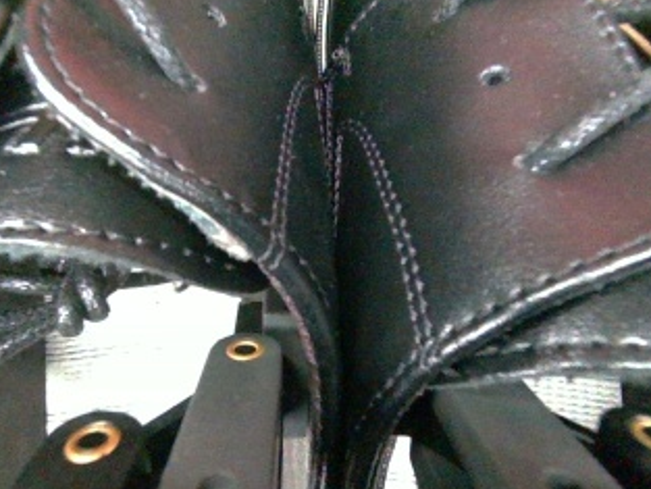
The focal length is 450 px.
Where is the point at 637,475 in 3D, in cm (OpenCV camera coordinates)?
(3.7, 2.8, 5.8)

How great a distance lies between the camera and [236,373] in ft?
0.220

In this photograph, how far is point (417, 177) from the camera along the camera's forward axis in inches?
3.04

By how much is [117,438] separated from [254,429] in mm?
18

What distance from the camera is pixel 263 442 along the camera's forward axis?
5.5 cm

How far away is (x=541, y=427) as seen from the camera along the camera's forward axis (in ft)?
0.197

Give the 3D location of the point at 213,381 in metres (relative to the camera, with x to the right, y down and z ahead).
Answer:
(-0.016, 0.020, 0.065)

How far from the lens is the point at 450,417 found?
0.063 meters

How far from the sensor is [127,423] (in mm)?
59

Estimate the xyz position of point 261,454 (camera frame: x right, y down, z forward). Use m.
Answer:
(-0.008, 0.025, 0.053)

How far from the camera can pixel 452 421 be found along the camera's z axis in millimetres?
62

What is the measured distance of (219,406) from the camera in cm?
6.0

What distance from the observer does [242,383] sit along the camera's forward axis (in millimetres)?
65
